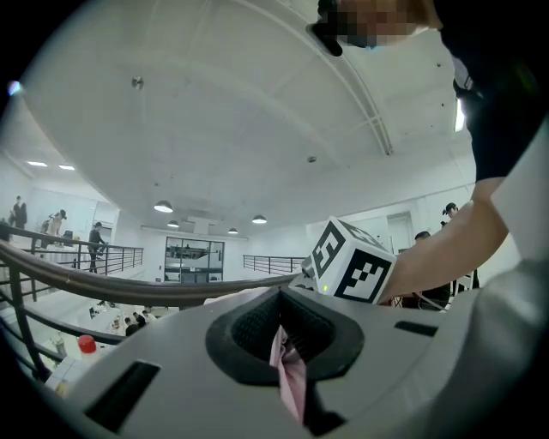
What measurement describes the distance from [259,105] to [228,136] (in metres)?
1.128

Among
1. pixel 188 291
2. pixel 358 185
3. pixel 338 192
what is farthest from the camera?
pixel 338 192

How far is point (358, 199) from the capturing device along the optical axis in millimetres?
3043

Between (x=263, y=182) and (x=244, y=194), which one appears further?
(x=244, y=194)

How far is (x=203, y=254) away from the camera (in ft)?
21.650

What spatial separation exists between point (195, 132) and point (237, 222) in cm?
511.9

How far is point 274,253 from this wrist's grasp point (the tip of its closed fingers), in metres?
5.797

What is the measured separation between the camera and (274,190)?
4931 mm

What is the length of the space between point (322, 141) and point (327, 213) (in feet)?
6.499

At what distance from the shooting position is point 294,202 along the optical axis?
462.6cm

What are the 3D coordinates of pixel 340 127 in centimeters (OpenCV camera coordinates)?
(139.1, -195.4, 222.1)

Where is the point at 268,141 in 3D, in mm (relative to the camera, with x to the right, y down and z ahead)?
(-161, -1812, 2746)

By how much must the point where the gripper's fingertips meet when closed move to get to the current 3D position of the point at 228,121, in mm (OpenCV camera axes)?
(-947, -2051, 2064)

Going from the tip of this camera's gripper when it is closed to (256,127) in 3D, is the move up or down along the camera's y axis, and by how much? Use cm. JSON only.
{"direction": "up", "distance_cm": 198.8}

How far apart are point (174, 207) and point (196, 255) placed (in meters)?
2.871

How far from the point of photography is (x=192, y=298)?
36.0cm

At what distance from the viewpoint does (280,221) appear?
510.4 centimetres

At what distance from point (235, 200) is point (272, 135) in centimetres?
345.1

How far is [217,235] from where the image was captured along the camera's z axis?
6632 millimetres

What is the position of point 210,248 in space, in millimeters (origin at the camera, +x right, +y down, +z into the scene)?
(-3579, 1591, 6694)

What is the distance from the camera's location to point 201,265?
21.310 ft

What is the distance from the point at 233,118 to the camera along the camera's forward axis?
2.129 meters

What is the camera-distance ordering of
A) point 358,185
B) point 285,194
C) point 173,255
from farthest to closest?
point 173,255, point 285,194, point 358,185

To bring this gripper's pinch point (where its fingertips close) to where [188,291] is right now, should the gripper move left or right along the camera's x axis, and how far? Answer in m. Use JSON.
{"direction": "left", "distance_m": 0.304}

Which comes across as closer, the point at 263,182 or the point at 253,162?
the point at 253,162

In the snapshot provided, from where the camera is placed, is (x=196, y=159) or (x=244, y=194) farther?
(x=244, y=194)

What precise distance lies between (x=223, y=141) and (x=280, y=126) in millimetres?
1371
